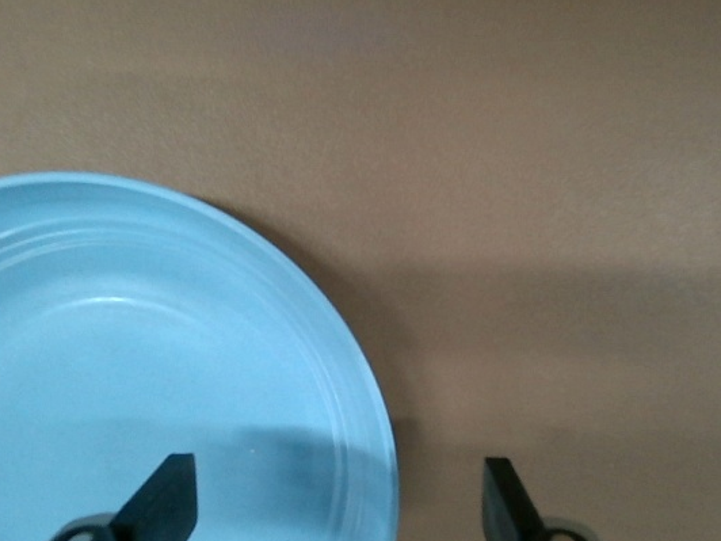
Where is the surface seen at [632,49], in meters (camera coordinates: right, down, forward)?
(0.092, -0.075, 0.175)

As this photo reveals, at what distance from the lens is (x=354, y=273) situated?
0.601 ft

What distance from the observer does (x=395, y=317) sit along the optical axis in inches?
7.23

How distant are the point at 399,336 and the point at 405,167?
0.193 feet

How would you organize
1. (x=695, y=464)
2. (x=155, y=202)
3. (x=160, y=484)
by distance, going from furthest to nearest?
(x=695, y=464), (x=155, y=202), (x=160, y=484)

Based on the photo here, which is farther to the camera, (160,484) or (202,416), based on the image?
(202,416)

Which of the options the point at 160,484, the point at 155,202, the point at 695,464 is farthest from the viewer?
the point at 695,464

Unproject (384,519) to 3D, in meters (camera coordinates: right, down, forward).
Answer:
(0.008, 0.082, 0.169)

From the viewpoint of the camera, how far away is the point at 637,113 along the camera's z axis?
0.579 ft

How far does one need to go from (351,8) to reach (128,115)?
3.32 inches

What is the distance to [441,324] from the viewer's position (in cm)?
18.3

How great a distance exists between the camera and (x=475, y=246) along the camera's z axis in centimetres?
18.1

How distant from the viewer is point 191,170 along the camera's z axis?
0.18 metres

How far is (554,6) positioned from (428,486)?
173 mm

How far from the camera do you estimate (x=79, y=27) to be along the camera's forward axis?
18.1cm

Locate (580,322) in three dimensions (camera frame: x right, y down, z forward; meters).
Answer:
(0.078, 0.018, 0.181)

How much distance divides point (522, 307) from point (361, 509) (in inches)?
3.47

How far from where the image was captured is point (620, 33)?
175mm

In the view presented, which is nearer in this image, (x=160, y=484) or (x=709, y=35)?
(x=160, y=484)

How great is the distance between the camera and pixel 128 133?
183 millimetres

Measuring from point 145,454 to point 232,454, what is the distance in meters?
0.03

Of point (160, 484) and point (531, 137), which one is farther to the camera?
point (531, 137)

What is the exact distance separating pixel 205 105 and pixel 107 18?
0.04 meters
